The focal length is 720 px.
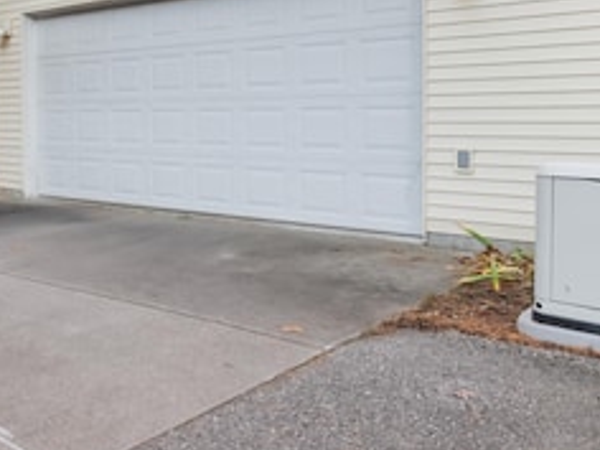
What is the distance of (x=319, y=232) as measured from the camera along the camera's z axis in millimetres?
6103

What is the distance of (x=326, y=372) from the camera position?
3030mm

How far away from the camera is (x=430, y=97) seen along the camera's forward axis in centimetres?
544

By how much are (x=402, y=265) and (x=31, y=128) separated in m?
4.96

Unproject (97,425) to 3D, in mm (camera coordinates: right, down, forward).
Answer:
(-692, 666, 2443)

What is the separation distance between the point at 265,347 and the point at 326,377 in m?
0.40

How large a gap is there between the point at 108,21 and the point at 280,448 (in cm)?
595

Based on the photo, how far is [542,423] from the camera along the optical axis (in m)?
2.73

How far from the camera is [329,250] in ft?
17.7

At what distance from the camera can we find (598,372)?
3.23 metres

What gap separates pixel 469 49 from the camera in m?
5.29

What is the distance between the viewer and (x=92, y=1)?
7111 millimetres

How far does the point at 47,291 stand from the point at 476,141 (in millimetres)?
3145

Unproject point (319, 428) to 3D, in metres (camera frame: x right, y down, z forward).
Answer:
(0.04, 0.66, 2.55)

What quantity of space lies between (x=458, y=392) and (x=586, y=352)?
31.7 inches

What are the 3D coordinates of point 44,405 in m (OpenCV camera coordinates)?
(-0.93, 0.64, 2.56)

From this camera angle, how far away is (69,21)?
755 cm
